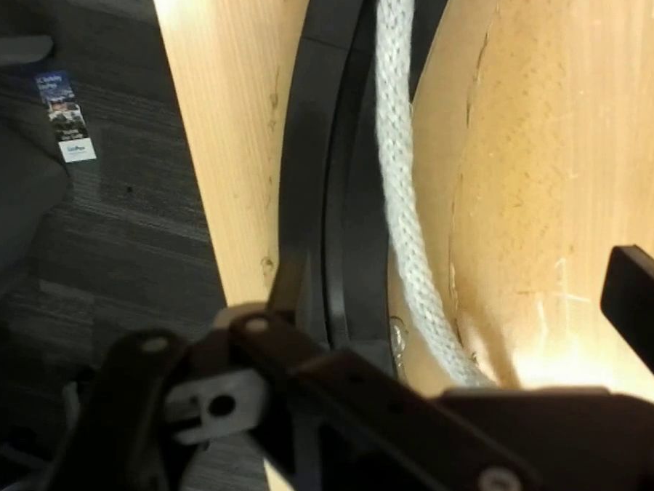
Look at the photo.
> What's the range from the camera to point [104, 114]? [centimetres] A rough figure will do.
131 centimeters
> Tell me the distance between point [33, 106] and point [616, 16]. [centimetres] A rough figure will do.
134 centimeters
> Length of the straight line joining point [28, 124] and point [605, 89]? [centimetres] A rough figure will do.
136 centimeters
> Which is further off, point [450, 100] or point [28, 124]?
Point [28, 124]
